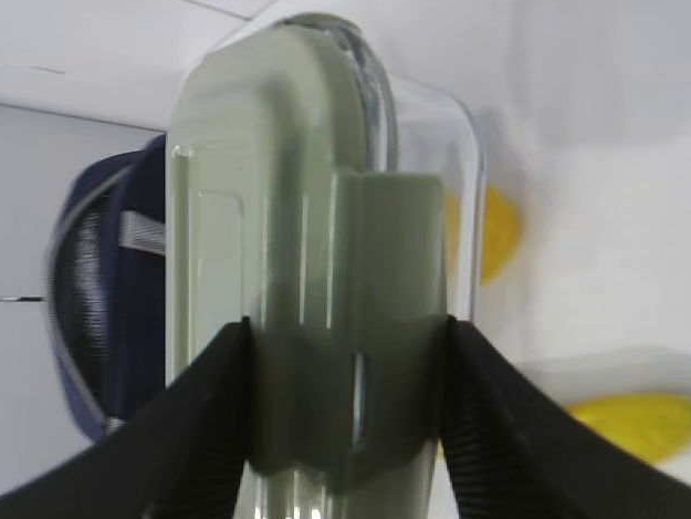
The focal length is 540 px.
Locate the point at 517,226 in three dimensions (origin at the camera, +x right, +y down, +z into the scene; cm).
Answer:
(10.4, -2.0, 32.6)

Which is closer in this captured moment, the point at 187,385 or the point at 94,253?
the point at 187,385

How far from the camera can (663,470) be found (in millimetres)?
265

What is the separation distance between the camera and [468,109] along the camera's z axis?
36.8cm

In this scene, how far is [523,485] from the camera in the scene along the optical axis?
68 millimetres

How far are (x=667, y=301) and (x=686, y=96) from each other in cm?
9.8

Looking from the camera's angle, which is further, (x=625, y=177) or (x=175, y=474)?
(x=625, y=177)

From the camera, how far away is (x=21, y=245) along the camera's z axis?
3.599 feet

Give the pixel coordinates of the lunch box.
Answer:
(316, 216)

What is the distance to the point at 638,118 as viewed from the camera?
0.276m

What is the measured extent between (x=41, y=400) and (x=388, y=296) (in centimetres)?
125.1

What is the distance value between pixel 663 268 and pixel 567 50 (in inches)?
5.30

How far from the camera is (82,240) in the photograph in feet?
1.034

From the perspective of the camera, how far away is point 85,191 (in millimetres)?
324

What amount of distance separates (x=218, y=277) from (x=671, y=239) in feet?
0.754

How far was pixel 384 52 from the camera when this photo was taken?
1.473 ft

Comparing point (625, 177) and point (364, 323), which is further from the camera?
point (625, 177)

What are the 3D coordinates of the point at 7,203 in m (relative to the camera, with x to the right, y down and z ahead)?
(-0.662, -0.111, 1.074)
